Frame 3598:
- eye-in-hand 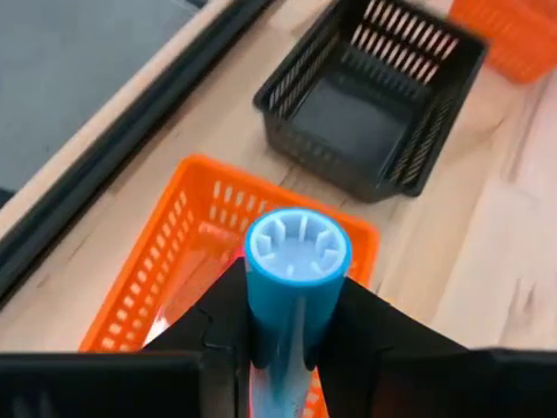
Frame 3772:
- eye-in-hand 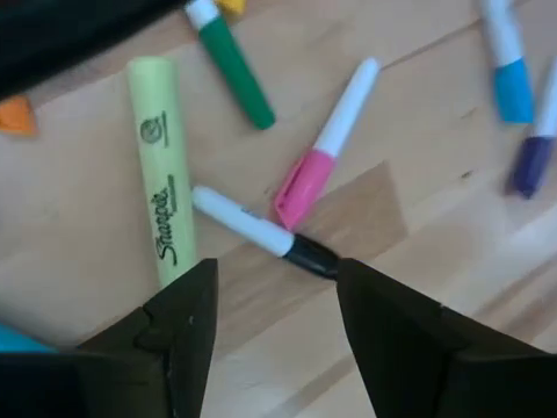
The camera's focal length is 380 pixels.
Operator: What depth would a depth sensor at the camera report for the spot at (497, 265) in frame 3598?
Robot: About 10.8 inches
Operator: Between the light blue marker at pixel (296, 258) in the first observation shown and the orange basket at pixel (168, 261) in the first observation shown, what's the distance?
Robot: About 6.4 inches
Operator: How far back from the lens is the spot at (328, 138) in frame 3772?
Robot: About 6.8 inches
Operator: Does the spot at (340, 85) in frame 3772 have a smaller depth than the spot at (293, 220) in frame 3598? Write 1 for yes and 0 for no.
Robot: 0
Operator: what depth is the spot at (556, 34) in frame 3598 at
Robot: About 11.7 inches
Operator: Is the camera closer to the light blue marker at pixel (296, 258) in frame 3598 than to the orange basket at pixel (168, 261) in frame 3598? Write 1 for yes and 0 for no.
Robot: 1
